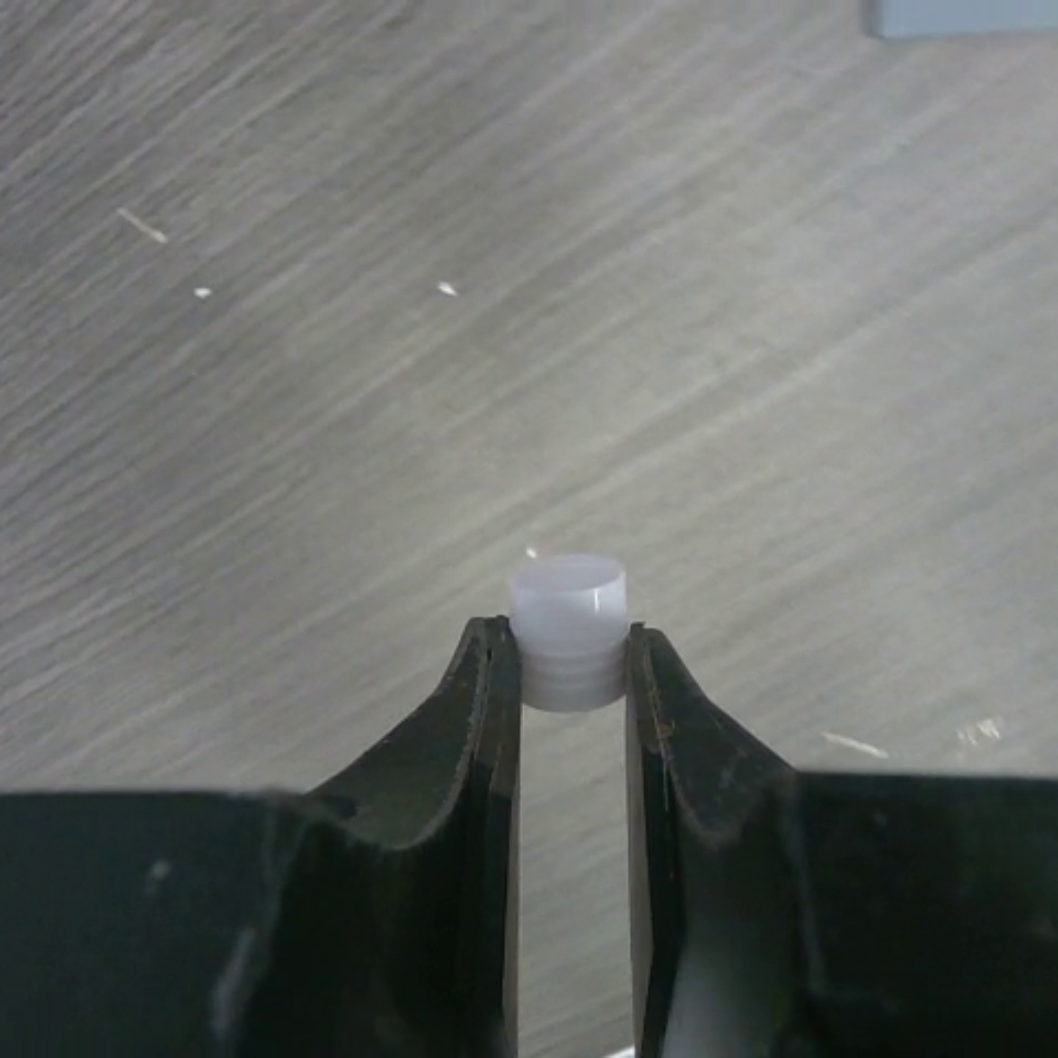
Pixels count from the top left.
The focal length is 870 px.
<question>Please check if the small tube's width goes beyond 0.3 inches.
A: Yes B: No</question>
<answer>A</answer>
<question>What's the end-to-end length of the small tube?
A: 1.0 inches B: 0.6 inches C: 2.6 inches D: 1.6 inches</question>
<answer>A</answer>
